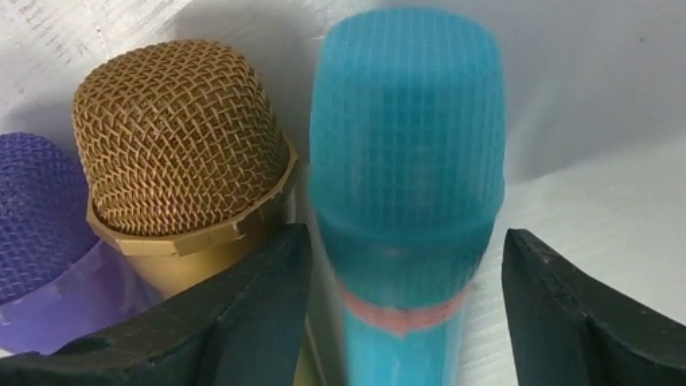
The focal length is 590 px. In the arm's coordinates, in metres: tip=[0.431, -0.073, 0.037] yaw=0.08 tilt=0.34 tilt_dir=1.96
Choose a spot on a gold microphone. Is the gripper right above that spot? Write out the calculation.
Gold microphone: at (188, 159)
Spot straight below the gripper: (404, 236)
Error right in the image: about -0.044 m
Error up in the image: about 0.031 m
Image right, in the arm's axes = (cos(yaw), sin(yaw)) = (cos(0.08), sin(0.08)) = (0.997, 0.080)
Image up, in the arm's axes = (-sin(yaw), cos(yaw)) = (-0.080, 0.997)
Move = error right * image right + error up * image up = -0.044 * (0.997, 0.080) + 0.031 * (-0.080, 0.997) = (-0.046, 0.027) m
New position = tip + move = (0.431, -0.073) + (-0.046, 0.027) = (0.385, -0.046) m
Distance to move = sqrt((-0.046)^2 + 0.027^2) = 0.053 m
Lined up (within 0.02 m)? 0.053 >= 0.02, so no
